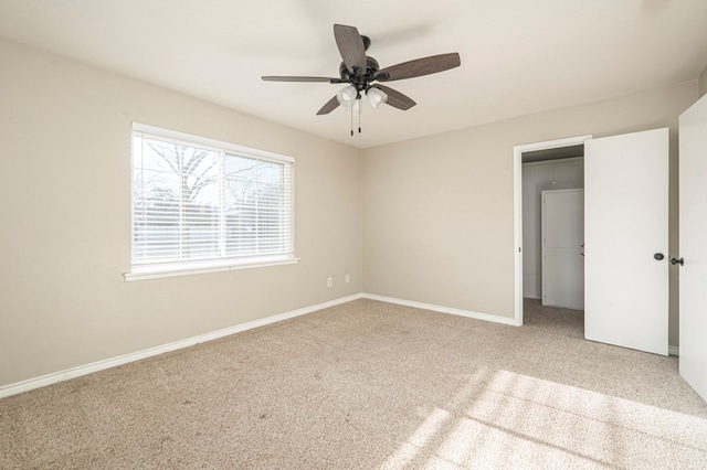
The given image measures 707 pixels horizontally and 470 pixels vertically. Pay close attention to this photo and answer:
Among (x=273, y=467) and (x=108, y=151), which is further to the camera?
(x=108, y=151)

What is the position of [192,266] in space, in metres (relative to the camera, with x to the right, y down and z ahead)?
(-1.68, 0.33, 3.27)

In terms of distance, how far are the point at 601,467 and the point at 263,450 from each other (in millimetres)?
1717

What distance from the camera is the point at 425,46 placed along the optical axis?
7.70ft

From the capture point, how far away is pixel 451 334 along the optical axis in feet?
11.5

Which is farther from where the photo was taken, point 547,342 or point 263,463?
point 547,342

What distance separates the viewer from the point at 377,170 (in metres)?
5.16

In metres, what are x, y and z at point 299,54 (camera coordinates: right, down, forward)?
(-0.42, -1.40, 2.44)

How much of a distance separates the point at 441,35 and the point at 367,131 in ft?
7.20

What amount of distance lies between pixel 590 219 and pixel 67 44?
4793 mm

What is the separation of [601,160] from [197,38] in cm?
380

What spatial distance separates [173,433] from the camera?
1829mm

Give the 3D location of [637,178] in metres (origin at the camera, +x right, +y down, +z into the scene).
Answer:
(2.71, -0.54, 2.98)

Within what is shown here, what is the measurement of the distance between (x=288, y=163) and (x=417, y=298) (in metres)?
2.71

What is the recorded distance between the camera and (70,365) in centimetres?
250

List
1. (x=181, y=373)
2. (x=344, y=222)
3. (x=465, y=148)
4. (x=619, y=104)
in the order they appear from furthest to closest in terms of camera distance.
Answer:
(x=344, y=222)
(x=465, y=148)
(x=619, y=104)
(x=181, y=373)

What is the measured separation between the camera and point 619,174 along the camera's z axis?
308cm

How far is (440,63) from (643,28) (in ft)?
4.84

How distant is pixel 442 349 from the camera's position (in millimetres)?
3096

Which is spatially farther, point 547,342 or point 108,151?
point 547,342

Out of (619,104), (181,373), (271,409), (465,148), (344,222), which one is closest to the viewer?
(271,409)

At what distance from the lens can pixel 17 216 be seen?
229cm

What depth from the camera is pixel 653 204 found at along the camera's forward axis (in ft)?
9.55
